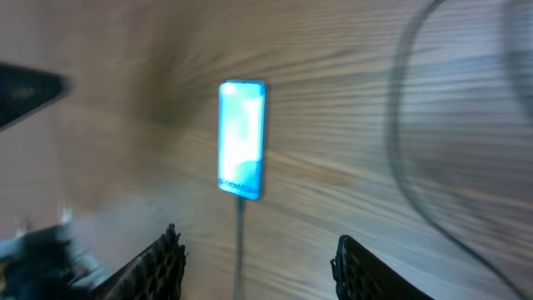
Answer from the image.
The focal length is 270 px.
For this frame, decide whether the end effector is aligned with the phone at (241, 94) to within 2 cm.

No

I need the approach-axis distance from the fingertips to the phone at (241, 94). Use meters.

0.283 m.

